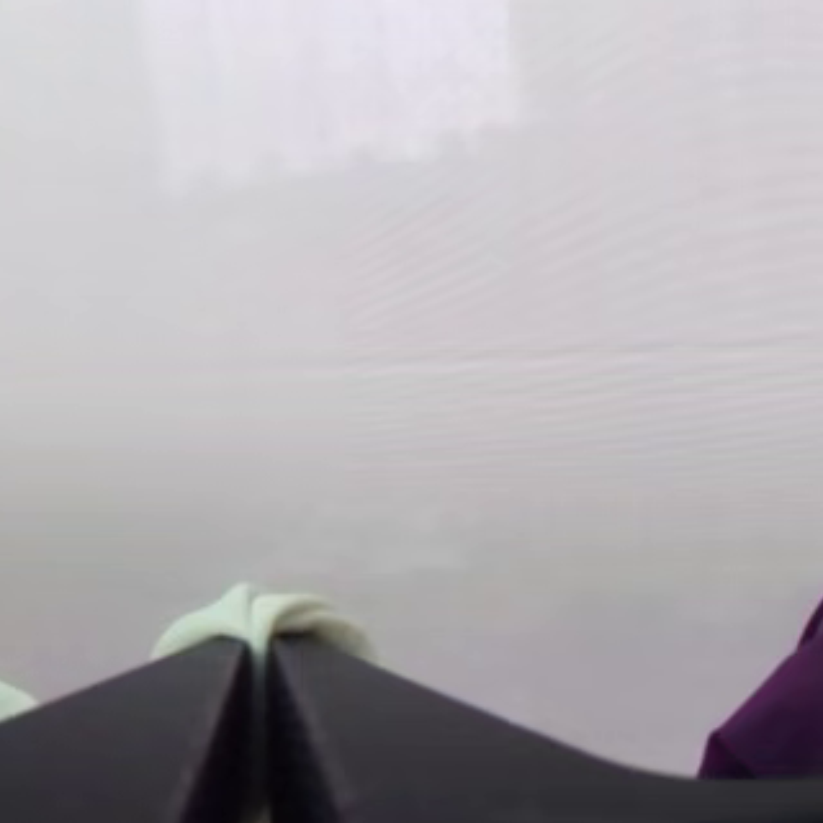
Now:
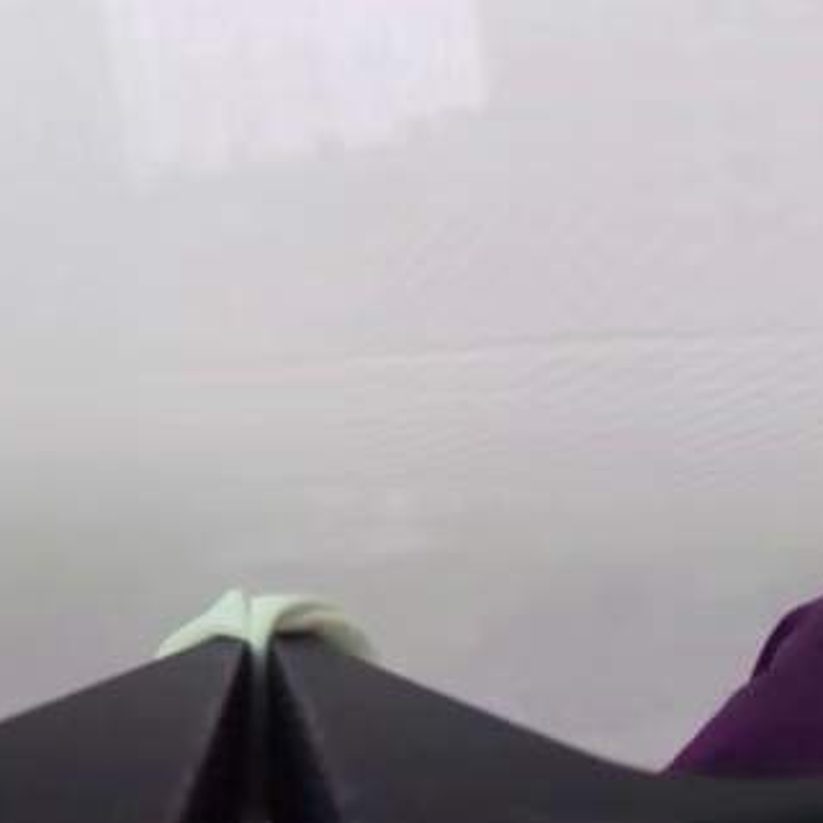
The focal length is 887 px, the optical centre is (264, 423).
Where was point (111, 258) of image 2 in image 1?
[162, 257]
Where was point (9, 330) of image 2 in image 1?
[59, 324]
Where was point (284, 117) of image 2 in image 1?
[331, 125]
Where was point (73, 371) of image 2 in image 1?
[121, 365]
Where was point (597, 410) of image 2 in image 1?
[625, 414]
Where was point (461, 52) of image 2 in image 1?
[501, 68]
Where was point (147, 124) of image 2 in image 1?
[200, 129]
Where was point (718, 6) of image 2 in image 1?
[747, 28]
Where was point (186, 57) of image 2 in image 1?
[239, 66]
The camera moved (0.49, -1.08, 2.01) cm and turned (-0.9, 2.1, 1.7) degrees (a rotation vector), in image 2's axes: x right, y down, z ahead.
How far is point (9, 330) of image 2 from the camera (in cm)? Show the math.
Match in image 1: (59, 324)
Lens distortion: too large to triangulate
Depth ≈ 55.8 cm
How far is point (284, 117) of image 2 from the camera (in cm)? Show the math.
Match in image 1: (331, 125)
Lens distortion: too large to triangulate
Depth ≈ 46.3 cm
